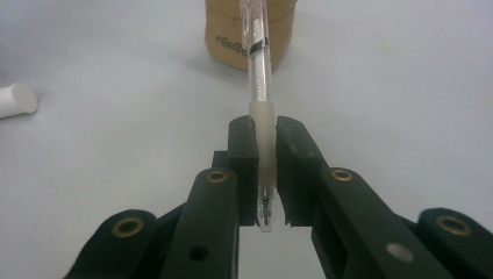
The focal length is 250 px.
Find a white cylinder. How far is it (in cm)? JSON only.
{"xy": [16, 100], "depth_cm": 21.2}
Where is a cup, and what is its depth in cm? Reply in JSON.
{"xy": [227, 21], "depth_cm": 20.1}
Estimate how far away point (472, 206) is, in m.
0.18
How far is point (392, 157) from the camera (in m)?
0.20
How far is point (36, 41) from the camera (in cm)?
27.9
